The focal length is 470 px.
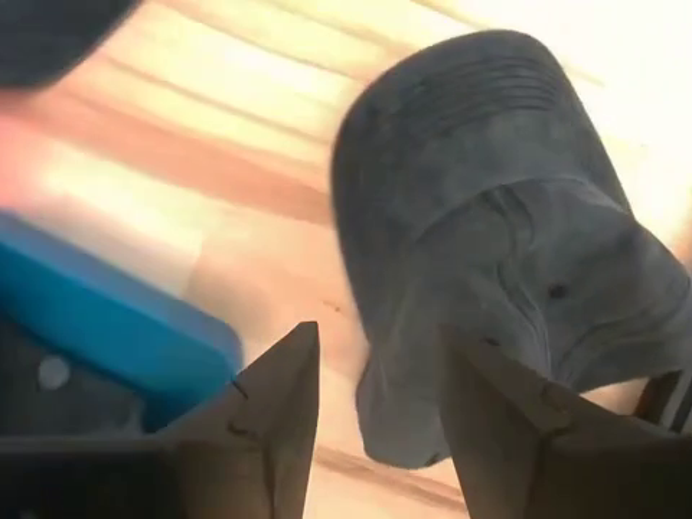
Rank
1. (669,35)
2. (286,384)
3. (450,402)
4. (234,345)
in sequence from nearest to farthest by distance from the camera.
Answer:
(286,384) → (450,402) → (234,345) → (669,35)

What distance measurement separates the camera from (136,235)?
27.0cm

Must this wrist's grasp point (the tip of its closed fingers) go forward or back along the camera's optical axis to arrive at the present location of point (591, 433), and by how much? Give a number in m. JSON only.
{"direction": "back", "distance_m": 0.049}

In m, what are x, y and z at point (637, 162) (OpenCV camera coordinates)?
(0.187, -0.062, 0.301)

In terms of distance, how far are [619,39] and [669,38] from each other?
0.108 feet

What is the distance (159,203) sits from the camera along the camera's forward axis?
27.2cm

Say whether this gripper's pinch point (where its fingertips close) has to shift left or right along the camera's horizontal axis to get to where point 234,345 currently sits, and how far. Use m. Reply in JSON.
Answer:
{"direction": "left", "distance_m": 0.068}

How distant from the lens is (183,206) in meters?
0.275

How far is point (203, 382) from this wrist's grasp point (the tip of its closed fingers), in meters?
0.163

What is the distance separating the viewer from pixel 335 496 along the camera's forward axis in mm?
285

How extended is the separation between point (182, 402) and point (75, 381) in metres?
0.056

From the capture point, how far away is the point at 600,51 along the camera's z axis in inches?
11.46

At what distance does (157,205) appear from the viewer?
10.71 inches

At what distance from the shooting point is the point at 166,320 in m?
0.227

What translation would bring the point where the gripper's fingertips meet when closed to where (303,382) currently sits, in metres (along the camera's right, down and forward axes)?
(-0.015, 0.001, -0.035)

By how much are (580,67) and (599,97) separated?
22 mm

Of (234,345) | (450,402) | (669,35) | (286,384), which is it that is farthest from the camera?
(669,35)

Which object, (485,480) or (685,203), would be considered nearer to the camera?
(485,480)

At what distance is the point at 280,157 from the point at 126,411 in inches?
6.48

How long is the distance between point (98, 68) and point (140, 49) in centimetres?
2.6

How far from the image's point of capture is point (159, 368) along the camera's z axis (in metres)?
0.248

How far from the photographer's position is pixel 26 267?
24.2cm

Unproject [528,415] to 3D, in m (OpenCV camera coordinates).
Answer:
(0.025, 0.022, 0.065)

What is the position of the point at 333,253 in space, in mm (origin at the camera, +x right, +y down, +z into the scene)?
(-8, -4, 284)

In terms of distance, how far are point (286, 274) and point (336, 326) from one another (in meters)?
0.044

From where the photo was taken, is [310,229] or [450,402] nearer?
[450,402]
